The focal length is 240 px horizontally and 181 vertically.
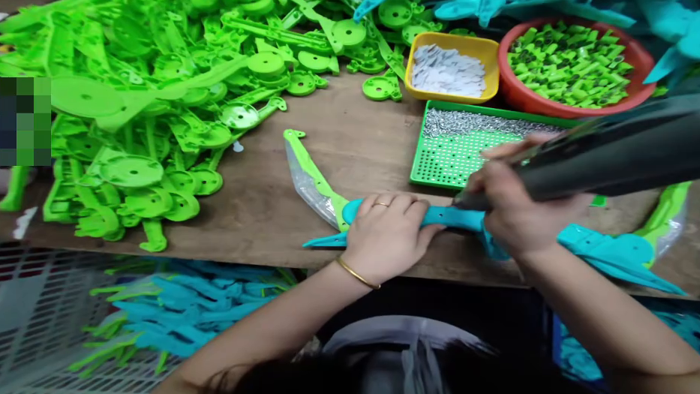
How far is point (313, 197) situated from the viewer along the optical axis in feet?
1.000

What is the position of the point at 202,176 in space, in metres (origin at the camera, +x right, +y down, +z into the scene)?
(-0.184, -0.035, 0.341)

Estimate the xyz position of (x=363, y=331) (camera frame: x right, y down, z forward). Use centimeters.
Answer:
(2.1, 25.4, 36.1)

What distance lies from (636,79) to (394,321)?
52.4 centimetres

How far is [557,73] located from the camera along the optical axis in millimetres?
271

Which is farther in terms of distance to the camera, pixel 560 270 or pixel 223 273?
pixel 223 273

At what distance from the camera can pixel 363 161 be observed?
33.0cm

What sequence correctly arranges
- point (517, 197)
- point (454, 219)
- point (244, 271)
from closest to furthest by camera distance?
point (517, 197) → point (454, 219) → point (244, 271)

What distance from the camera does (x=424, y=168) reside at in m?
0.307

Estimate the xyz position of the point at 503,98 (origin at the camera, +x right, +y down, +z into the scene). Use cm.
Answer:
(20.8, -17.8, 29.3)

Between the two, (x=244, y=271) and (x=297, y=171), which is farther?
(x=244, y=271)

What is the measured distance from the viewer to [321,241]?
29.0cm

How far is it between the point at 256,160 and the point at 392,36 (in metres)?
0.302

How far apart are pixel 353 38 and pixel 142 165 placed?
320 millimetres

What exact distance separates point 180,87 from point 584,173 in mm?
365

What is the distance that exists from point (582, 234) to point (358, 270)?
0.278 meters

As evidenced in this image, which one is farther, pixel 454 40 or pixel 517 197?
pixel 454 40

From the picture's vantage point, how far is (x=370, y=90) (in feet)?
1.100

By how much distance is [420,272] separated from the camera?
30.1 centimetres

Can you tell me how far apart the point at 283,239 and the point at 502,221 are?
25.8cm

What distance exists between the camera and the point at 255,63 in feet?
1.050

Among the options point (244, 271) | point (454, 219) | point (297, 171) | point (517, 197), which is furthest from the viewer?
point (244, 271)

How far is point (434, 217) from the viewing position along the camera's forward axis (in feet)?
0.919
